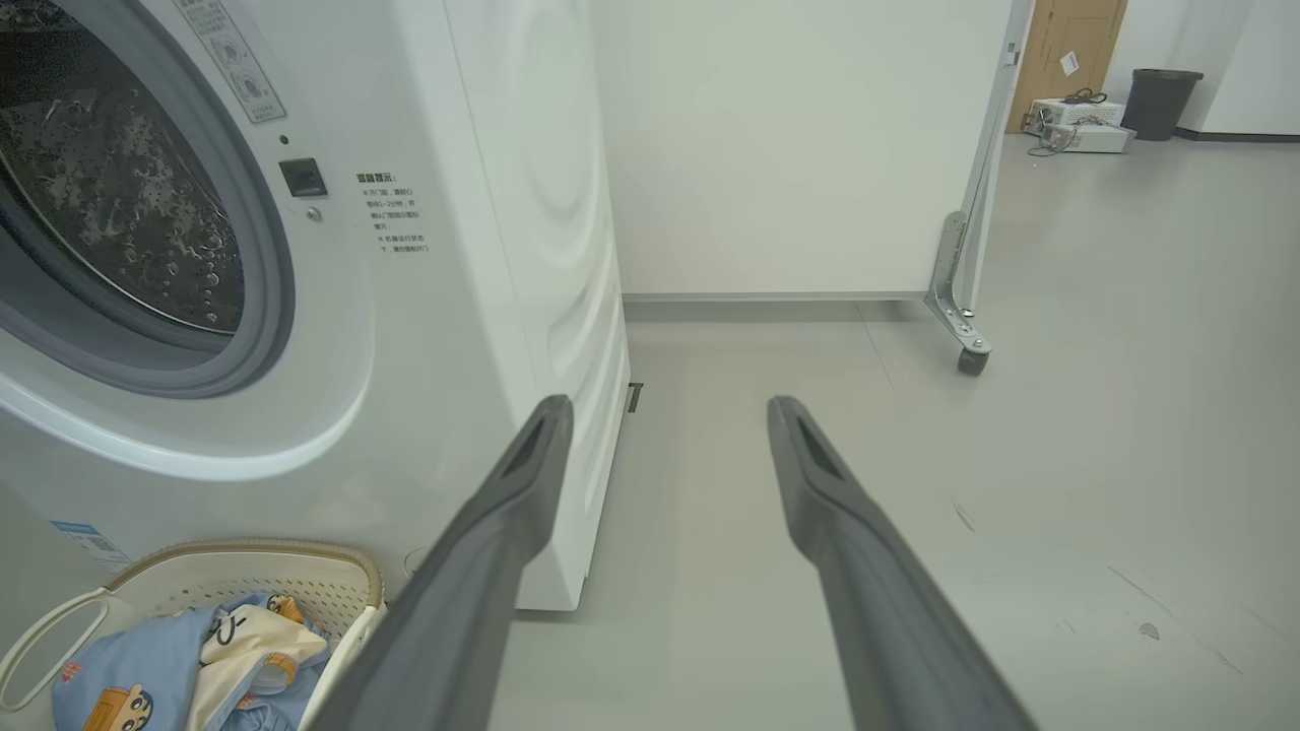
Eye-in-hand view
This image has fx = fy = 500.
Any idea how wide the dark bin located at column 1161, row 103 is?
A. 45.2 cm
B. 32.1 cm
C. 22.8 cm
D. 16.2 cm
C. 22.8 cm
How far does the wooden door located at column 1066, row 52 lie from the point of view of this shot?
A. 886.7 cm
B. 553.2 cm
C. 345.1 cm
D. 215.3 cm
D. 215.3 cm
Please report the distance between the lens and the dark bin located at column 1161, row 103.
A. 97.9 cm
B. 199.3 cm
B. 199.3 cm
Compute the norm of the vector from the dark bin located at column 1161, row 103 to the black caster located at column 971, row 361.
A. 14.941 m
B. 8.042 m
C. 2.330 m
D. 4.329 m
C. 2.330 m
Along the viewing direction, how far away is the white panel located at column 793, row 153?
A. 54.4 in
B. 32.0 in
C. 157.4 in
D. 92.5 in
B. 32.0 in
